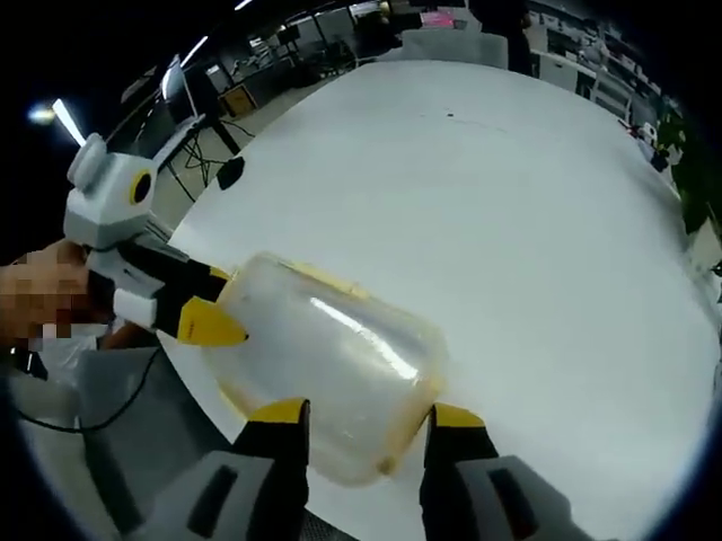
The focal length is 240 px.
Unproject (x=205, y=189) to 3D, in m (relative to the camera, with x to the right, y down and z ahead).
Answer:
(-0.398, -0.244, 0.473)

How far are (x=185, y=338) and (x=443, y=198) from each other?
0.927 ft

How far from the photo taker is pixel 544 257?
0.627 ft

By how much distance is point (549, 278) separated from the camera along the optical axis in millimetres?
181

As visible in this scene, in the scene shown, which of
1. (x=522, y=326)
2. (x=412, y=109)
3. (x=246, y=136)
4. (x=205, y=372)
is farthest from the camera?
(x=246, y=136)

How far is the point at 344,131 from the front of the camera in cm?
39.0

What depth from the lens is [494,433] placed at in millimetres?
143

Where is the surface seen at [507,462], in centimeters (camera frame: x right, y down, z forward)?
(4.3, 5.3, 4.7)

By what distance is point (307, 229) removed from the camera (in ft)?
0.952

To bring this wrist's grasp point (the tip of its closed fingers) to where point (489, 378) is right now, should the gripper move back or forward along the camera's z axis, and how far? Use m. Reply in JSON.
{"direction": "forward", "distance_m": 0.038}

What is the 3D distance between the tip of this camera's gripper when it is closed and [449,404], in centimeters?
8.1

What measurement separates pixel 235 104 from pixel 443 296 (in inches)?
195.67

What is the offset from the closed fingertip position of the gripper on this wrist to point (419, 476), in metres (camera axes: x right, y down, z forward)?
(0.035, 0.100, 0.017)

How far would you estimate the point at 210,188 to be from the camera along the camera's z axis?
1.522ft

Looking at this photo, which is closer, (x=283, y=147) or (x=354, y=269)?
(x=354, y=269)

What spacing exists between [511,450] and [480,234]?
209 millimetres

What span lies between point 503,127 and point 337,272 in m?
0.382

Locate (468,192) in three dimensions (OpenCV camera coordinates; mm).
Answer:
(127, -113, 250)

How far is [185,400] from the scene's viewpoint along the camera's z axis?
9.85 inches

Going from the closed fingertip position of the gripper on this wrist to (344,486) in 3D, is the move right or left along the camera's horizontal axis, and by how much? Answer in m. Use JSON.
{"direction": "left", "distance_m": 0.027}

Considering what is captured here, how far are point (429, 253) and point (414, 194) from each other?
0.286ft

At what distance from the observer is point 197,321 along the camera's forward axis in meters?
0.120

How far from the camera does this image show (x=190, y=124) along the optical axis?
1.412 ft

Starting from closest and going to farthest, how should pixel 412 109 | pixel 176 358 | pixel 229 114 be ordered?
pixel 176 358
pixel 412 109
pixel 229 114

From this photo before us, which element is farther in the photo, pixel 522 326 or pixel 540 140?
pixel 540 140

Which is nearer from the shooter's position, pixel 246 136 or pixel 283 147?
pixel 283 147

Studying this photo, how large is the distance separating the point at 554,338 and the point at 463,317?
9.3cm
